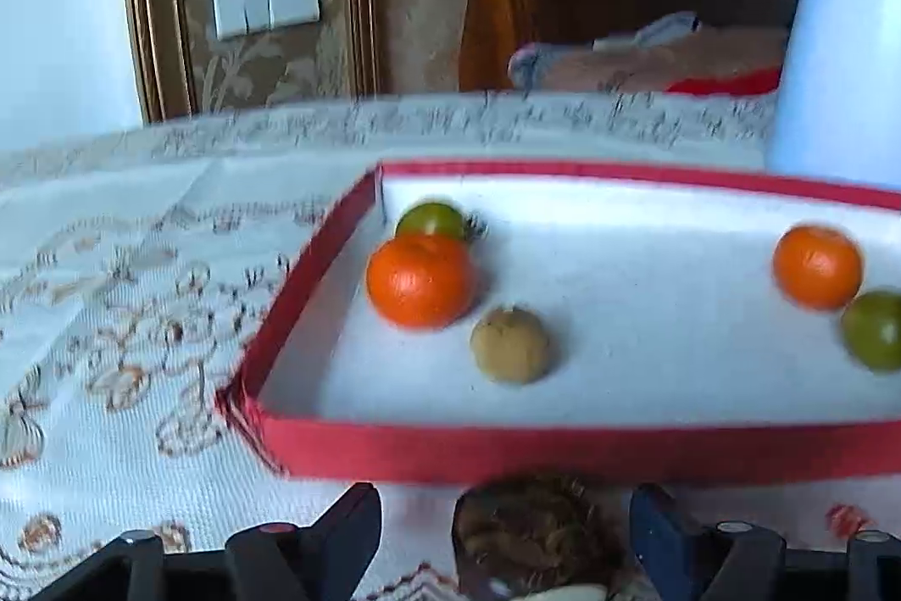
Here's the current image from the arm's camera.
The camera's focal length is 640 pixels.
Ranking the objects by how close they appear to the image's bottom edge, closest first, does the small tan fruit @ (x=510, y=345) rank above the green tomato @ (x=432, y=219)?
yes
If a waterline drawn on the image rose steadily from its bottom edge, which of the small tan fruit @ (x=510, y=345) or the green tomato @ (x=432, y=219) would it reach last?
the green tomato
